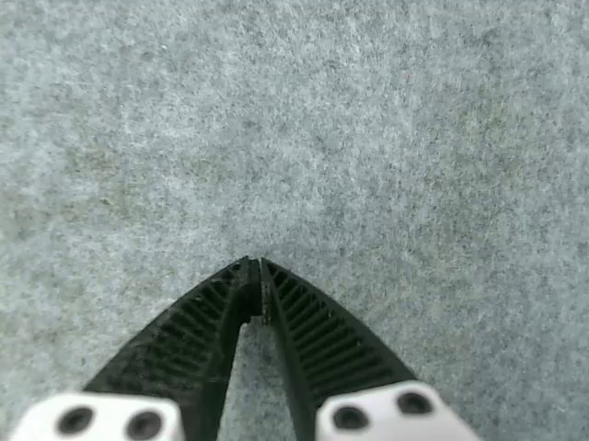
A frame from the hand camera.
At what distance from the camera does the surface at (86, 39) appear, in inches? 5.3 in
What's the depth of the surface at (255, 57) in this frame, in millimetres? 139 mm
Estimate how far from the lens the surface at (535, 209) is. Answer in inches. 5.6 in
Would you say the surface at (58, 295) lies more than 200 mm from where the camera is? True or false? False
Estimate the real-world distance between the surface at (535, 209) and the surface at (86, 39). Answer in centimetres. 15.9 cm
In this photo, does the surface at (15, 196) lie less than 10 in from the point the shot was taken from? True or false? True
